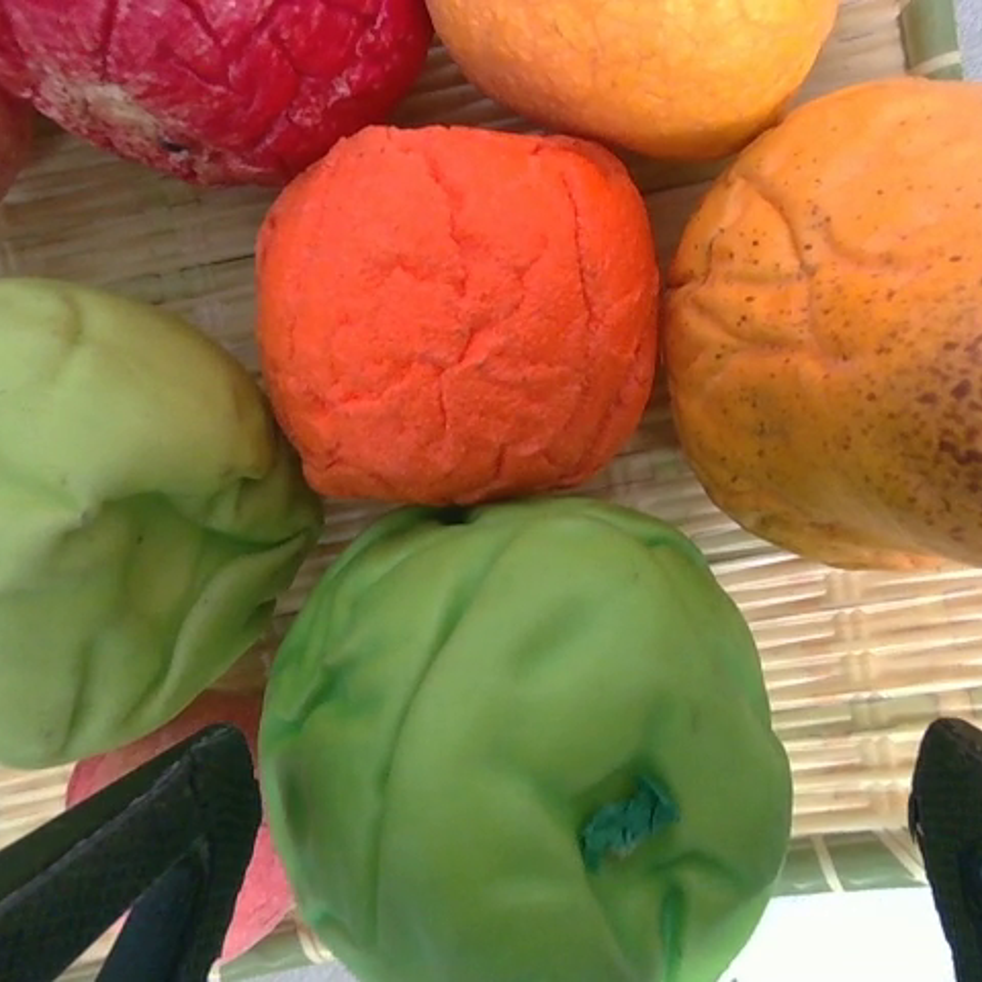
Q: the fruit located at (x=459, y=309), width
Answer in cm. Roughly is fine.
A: Around 5 centimeters.
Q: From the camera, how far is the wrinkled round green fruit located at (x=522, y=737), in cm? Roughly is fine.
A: Around 8 centimeters.
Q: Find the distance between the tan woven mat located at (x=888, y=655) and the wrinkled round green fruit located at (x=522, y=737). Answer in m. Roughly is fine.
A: Around 0.09 meters.
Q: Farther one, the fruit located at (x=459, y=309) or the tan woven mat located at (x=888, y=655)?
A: The tan woven mat.
